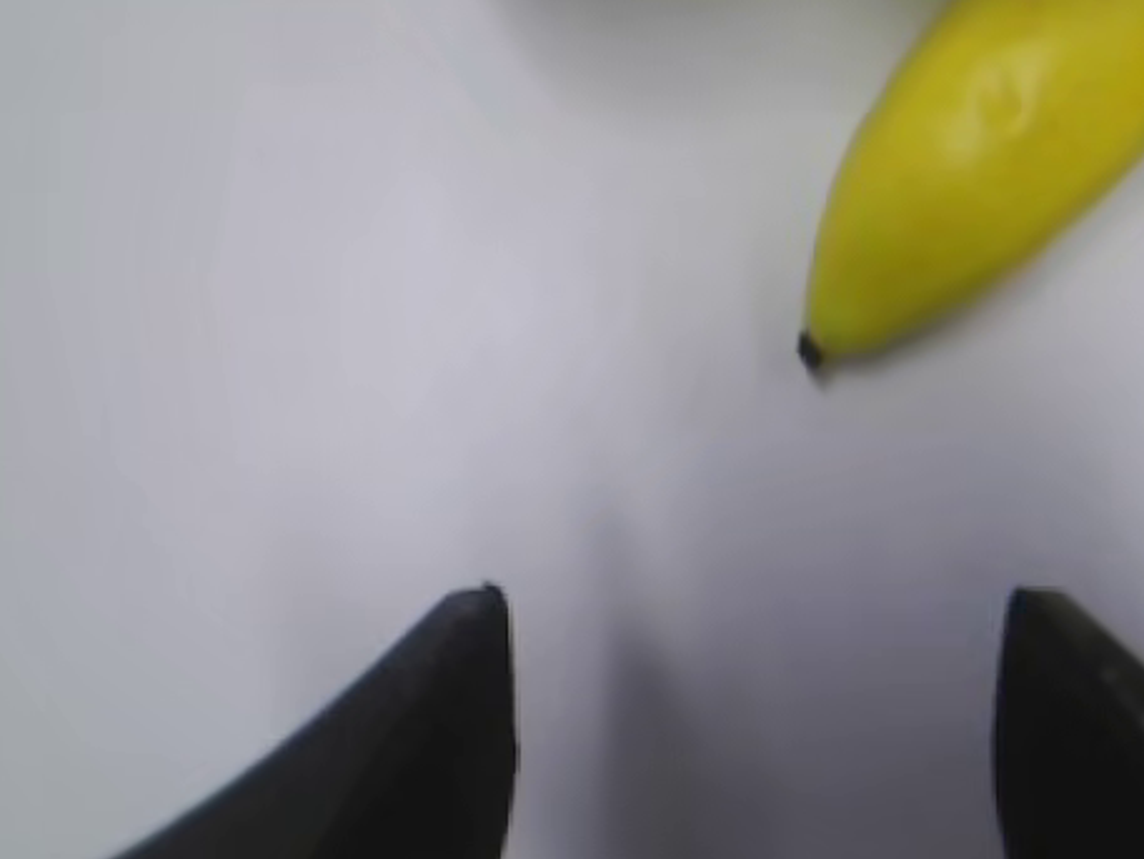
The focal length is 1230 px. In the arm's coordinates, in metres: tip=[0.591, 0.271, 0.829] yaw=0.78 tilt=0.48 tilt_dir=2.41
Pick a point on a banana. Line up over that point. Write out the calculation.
Banana: at (1080, 48)
Going straight down, the gripper lands at: (756, 609)
Offset right in the picture: about 0.040 m
Offset up in the picture: about 0.072 m
Picture right, in the arm's axes = (cos(yaw), sin(yaw)) = (cos(0.78), sin(0.78)) = (0.711, 0.703)
Picture up, in the arm's axes = (-sin(yaw), cos(yaw)) = (-0.703, 0.711)
Move = offset right * picture right + offset up * picture up = 0.040 * (0.711, 0.703) + 0.072 * (-0.703, 0.711) = (-0.022, 0.079) m
Target = tip + move = (0.591, 0.271) + (-0.022, 0.079) = (0.569, 0.350) m
Distance to move = sqrt((-0.022)^2 + 0.079^2) = 0.082 m
Lined up already (within 0.02 m)? 0.082 >= 0.02, so no
